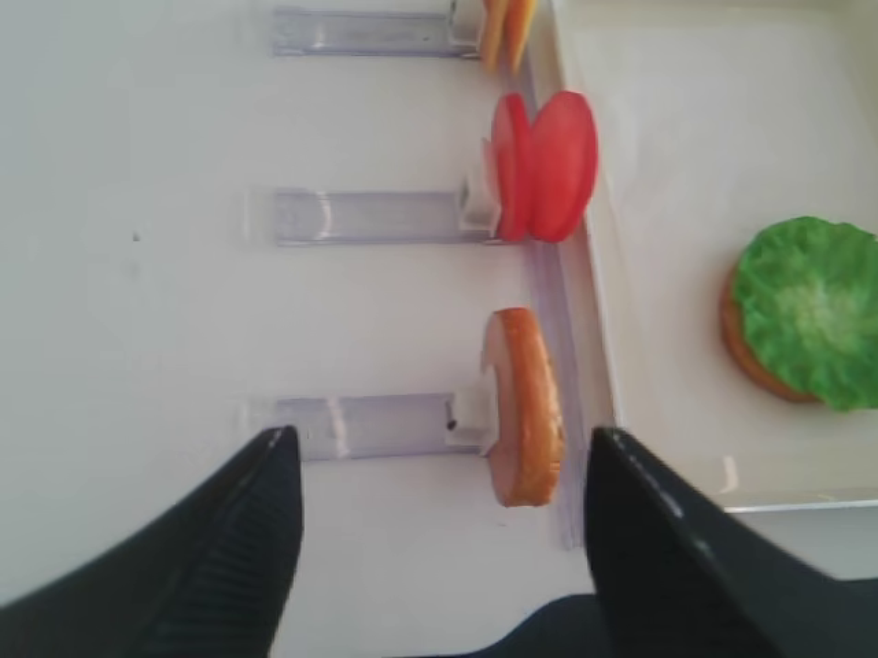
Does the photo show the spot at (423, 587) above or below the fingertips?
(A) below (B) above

A

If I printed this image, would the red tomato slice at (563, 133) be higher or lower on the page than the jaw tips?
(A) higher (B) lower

A

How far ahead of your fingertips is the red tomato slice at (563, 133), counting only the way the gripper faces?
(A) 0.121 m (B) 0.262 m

B

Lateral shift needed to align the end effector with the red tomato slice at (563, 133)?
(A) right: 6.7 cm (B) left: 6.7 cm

A

